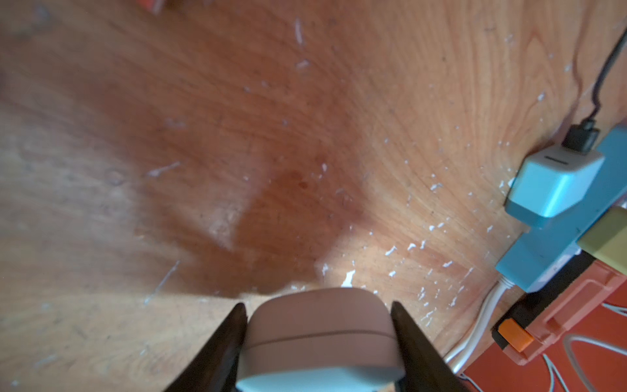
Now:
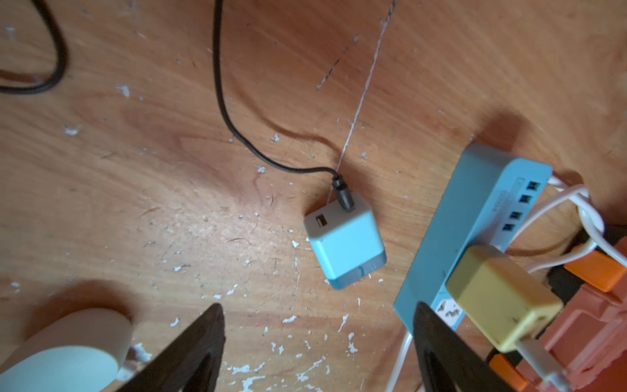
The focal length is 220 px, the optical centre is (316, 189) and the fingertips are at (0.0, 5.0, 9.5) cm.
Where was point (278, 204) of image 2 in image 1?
[523, 138]
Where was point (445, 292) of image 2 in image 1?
[574, 247]
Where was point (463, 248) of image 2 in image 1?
[605, 209]
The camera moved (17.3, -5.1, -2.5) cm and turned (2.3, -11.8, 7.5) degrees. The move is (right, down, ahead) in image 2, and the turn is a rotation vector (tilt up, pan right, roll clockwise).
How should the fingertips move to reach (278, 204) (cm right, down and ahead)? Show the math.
Match in image 1: (523, 138)
Lens distortion: small
Corrected for the turn = (523, 138) rotated by (-2.3, 11.8, -7.5) degrees = (615, 99)
Disparity in x = 615 − 278 = 337 px
Pixels from centre = 615 − 316 = 299 px
Depth = (focal length × move right − pixels from centre × move ahead) ÷ disparity = (220 × 17.3 − 299 × (-2.5)) ÷ 337 = (3806 − (-747.5)) ÷ 337 = 4553.5 ÷ 337 = 13.5 cm
Right of the camera = (x − centre x) × depth ÷ focal length = (278 − 316) × 13.5 ÷ 220 = -2.3 cm
Down from the camera = (y − centre y) × depth ÷ focal length = (204 − 189) × 13.5 ÷ 220 = 0.9 cm
From the fingertips = (right, down, depth) − fingertips = (-2.3, 0.9, 13.5) − (0.0, 5.0, 9.5) = (-2.3, -4.1, 4.0) cm
Is that point where the fingertips would close? no
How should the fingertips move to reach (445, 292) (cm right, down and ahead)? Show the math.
Match in image 1: (574, 247)
Lens distortion: small
Corrected for the turn = (574, 247) rotated by (-2.3, 11.8, -7.5) degrees = (732, 229)
Disparity in x = 732 − 445 = 287 px
Pixels from centre = 732 − 316 = 416 px
Depth = (focal length × move right − pixels from centre × move ahead) ÷ disparity = (220 × 17.3 − 416 × (-2.5)) ÷ 287 = (3806 − (-1040)) ÷ 287 = 4846 ÷ 287 = 16.9 cm
Right of the camera ≈ 9.9 cm
Down from the camera ≈ 7.4 cm
From the fingertips = (right, down, depth) − fingertips = (9.9, 7.4, 16.9) − (0.0, 5.0, 9.5) = (9.9, 2.4, 7.4) cm
Is that point where the fingertips would close? no
